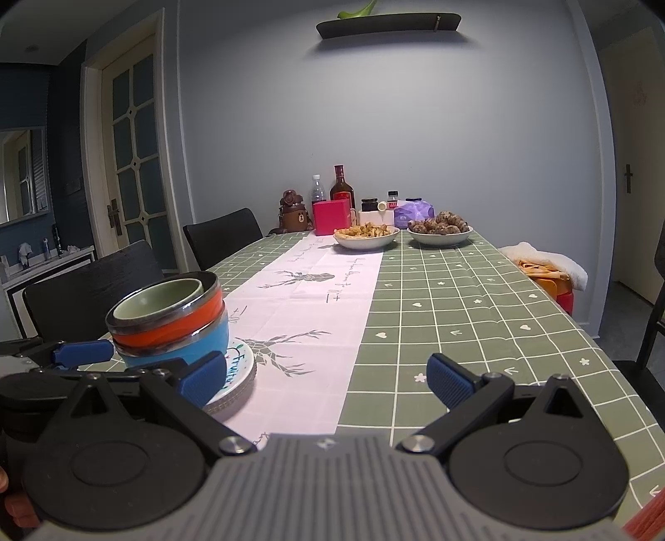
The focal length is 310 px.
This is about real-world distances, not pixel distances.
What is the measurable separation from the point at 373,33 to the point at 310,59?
11.91 inches

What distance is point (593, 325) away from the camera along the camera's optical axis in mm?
1199

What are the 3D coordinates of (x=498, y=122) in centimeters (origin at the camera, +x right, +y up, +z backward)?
(71.2, 65.1, -102.9)

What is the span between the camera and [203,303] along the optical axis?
25.2 centimetres

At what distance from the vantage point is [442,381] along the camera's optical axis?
0.355 ft

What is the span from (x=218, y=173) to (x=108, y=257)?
0.845 m

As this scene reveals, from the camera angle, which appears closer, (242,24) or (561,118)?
(561,118)

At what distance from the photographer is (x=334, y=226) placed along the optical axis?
1076 mm

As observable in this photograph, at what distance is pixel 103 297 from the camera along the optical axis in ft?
1.917

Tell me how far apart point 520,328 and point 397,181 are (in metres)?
0.977

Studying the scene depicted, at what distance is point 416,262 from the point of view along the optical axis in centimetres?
67.0

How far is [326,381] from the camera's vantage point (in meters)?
0.308

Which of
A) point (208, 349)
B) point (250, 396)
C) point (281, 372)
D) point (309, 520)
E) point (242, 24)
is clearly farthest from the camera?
point (242, 24)

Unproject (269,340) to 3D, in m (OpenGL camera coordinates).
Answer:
(-0.077, -0.080, -0.408)

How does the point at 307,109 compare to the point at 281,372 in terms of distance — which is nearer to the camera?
the point at 281,372

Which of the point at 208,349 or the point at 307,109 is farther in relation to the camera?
the point at 307,109

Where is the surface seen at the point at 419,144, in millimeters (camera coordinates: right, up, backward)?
(372, 548, -1134)

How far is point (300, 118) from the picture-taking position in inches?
46.97

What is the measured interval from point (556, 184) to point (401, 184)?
0.722 m

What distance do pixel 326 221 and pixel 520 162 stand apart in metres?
0.863

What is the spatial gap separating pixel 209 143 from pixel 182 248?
555 mm

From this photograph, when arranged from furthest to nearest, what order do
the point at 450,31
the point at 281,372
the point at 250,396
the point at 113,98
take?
the point at 113,98
the point at 450,31
the point at 281,372
the point at 250,396

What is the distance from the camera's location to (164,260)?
172.7 cm
